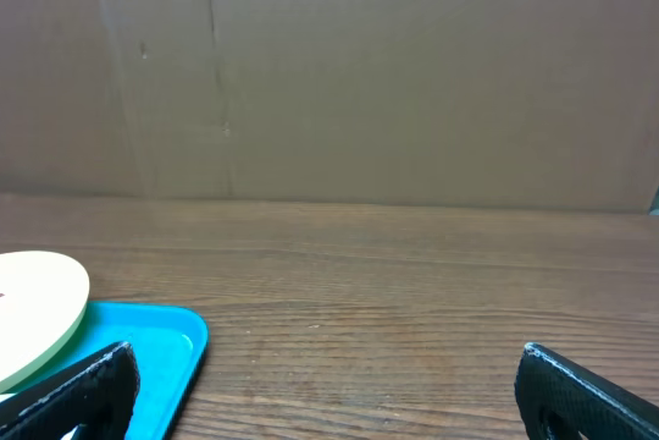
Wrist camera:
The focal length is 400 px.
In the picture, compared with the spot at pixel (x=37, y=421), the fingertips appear higher.
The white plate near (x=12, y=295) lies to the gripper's left.
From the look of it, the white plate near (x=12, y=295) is 378 mm from the camera.
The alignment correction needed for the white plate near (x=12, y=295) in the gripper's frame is 302 mm to the left and 153 mm down.
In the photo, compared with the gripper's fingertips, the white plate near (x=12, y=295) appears higher.
